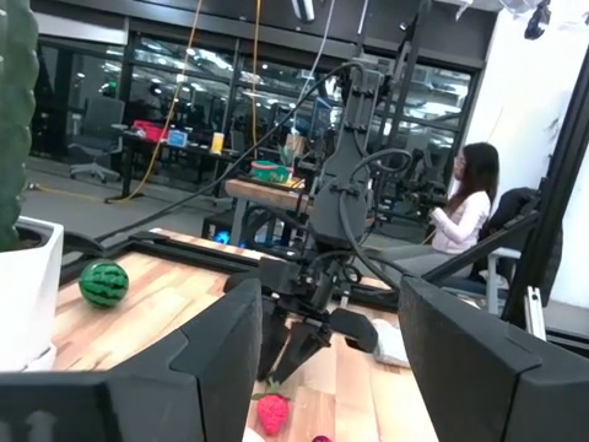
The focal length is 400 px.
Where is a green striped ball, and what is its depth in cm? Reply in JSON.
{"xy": [103, 283], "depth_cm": 51.7}
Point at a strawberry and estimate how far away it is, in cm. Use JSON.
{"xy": [271, 403], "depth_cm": 37.7}
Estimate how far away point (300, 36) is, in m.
4.380
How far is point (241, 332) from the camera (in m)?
0.079
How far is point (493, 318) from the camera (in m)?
0.078
